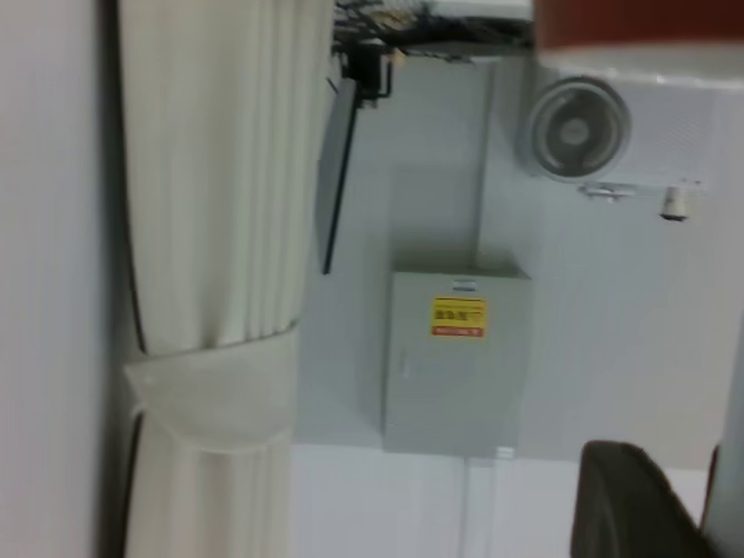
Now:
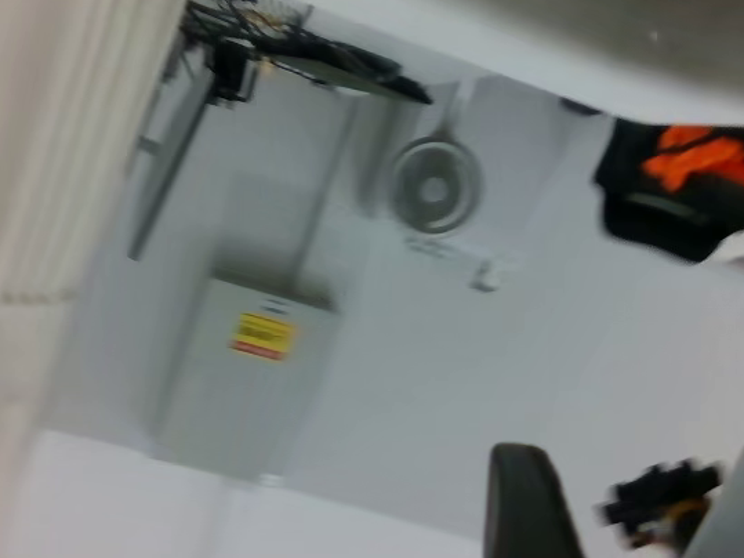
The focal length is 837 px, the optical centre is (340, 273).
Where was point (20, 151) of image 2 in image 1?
[229, 207]
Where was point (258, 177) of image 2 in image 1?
[415, 165]
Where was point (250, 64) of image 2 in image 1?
[383, 59]
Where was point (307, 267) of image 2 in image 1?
[483, 240]
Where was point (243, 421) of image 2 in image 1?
[461, 403]
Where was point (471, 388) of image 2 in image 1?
[688, 319]
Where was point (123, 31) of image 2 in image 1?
[288, 75]
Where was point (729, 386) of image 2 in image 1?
out of view
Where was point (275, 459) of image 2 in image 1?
[502, 433]
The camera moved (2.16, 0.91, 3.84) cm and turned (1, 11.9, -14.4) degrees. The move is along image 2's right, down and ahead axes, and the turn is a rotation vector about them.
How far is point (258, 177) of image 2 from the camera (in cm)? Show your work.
Match in image 1: (415, 165)
Lens distortion: small
Without the rotation = (415, 165) rotated by (-1, -11.9, 14.4) degrees = (265, 180)
Parallax in x = 265 − 258 = 7 px, too small to triangulate
Depth by eye ≈ 300.6 cm
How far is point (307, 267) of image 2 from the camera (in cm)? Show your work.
Match in image 1: (483, 240)
Lens distortion: small
Without the rotation = (483, 240) rotated by (-1, -11.9, 14.4) degrees = (311, 269)
Parallax in x = 311 − 307 = 4 px, too small to triangulate
Depth by eye ≈ 308.2 cm
